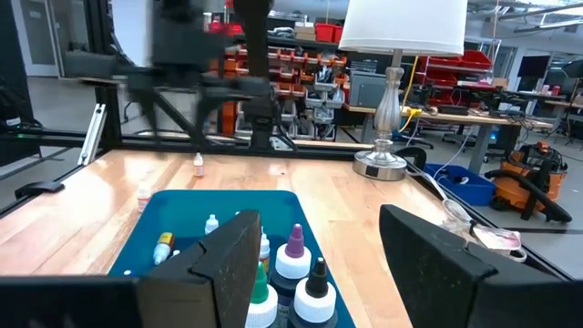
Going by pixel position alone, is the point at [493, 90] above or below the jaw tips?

Above.

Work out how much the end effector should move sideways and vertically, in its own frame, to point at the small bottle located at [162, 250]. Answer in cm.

Left by 16.4 cm and down by 16.1 cm.

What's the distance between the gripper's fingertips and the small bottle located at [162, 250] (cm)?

Approx. 30.1 cm.

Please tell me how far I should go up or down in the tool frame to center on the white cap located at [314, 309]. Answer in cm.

Down by 9.7 cm.

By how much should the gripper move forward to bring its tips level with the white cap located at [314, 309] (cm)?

Approx. 4.8 cm.

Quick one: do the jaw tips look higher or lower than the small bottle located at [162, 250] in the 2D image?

Higher.

